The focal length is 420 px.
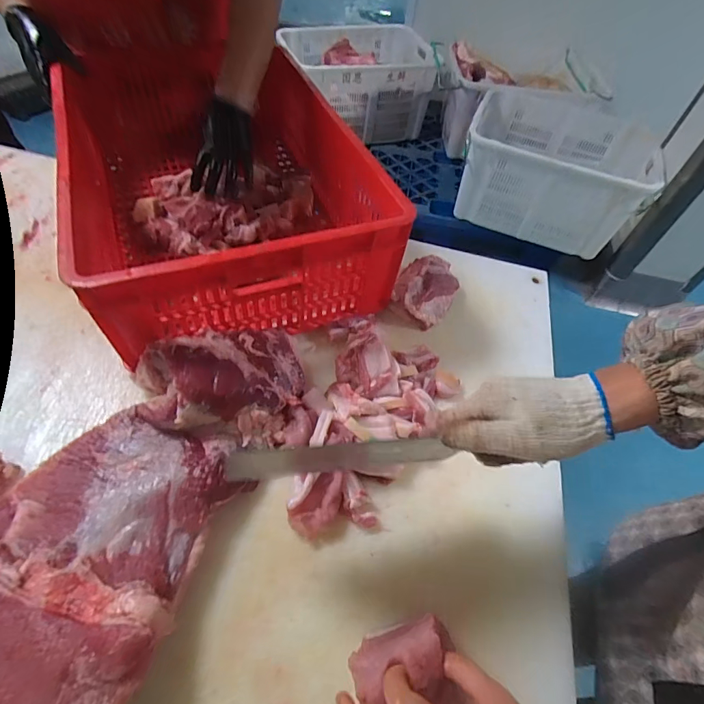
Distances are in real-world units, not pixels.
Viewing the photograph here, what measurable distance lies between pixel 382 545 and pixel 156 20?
914mm

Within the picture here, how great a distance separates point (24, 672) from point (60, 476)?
0.581 feet

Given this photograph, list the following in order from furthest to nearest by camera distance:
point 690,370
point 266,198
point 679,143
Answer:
1. point 679,143
2. point 266,198
3. point 690,370

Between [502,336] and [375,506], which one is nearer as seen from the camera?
[375,506]

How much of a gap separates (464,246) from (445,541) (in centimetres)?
150.3

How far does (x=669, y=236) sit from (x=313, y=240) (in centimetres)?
158.3

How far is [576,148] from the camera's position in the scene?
5.962 ft

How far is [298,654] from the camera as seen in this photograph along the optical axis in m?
0.405

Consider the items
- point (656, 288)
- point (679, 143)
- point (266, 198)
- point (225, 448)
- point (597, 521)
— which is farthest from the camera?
point (656, 288)

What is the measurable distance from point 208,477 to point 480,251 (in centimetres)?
162.6

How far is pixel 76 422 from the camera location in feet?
1.697

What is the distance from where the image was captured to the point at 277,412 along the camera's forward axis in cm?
52.1

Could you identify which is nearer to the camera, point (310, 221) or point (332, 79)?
point (310, 221)

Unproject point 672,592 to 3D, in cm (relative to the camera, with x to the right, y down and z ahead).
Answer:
(35.5, 26.6, 46.2)

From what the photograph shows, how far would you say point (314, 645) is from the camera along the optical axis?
1.344ft

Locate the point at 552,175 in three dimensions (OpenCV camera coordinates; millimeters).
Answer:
(712, -627, 1477)

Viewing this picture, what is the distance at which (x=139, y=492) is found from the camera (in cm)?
43.5

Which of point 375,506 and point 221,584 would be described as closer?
point 221,584

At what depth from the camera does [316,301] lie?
603 millimetres

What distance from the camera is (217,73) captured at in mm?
872

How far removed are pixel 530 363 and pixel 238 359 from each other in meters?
0.429

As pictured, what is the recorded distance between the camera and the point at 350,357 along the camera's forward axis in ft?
1.915

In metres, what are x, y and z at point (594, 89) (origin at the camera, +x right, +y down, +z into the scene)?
(1.041, -1.123, 1.784)
